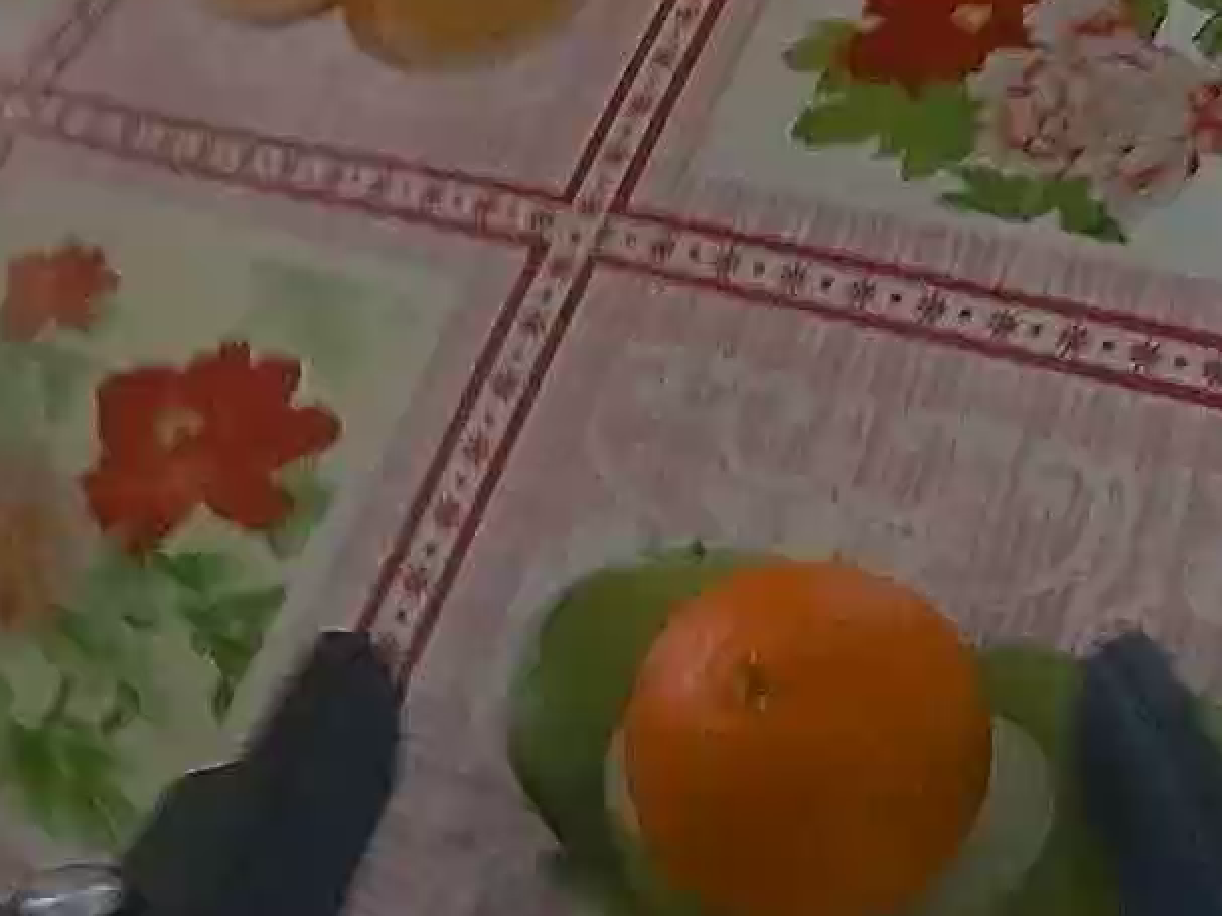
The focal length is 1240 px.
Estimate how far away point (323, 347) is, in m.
0.170
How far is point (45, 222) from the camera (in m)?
0.192
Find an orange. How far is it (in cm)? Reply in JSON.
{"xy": [806, 719], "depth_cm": 10.6}
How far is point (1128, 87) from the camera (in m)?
0.170
